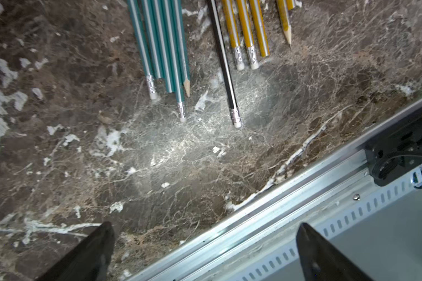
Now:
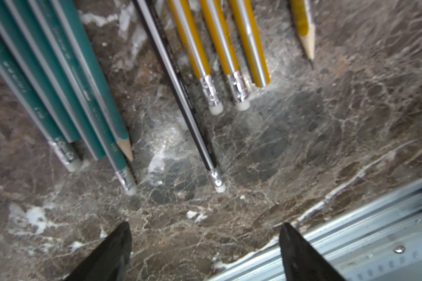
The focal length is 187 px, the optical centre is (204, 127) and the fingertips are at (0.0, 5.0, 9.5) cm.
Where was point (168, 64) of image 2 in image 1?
[220, 37]
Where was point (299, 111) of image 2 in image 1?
[284, 76]
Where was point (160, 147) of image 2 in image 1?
[204, 92]
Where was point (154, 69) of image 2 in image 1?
[210, 42]
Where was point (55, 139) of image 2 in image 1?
[150, 75]
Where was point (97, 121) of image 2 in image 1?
[177, 66]
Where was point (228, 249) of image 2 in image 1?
[237, 188]
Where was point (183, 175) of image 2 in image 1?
[215, 114]
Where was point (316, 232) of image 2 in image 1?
[298, 177]
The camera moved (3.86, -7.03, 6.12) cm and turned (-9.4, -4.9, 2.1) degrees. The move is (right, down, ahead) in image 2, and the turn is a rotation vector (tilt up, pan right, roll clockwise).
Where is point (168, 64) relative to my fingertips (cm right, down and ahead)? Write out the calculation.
Match in image 1: (220, 37)
Lens distortion: small, but non-square pixels can throw off triangulation
Estimated depth ~ 8.0 cm
Right of the camera ~ -1.5 cm
Down from the camera ~ -2.5 cm
Offset = (right, down, depth) - fingertips = (-1.5, -2.5, 8.0) - (0.0, 5.0, 9.5) = (-1.5, -7.5, -1.5) cm
Between the fingers? no
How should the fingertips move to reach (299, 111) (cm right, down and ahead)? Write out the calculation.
Match in image 1: (284, 76)
Lens distortion: small, but non-square pixels can throw off triangulation
Estimated depth ~ 10.5 cm
Right of the camera = (x - centre x) * depth / focal length = (299 - 204) * 10.5 / 187 = 5.3 cm
Down from the camera = (y - centre y) * depth / focal length = (111 - 127) * 10.5 / 187 = -0.9 cm
Offset = (right, down, depth) - fingertips = (5.3, -0.9, 10.5) - (0.0, 5.0, 9.5) = (5.3, -5.9, 1.0) cm
Between the fingers? no
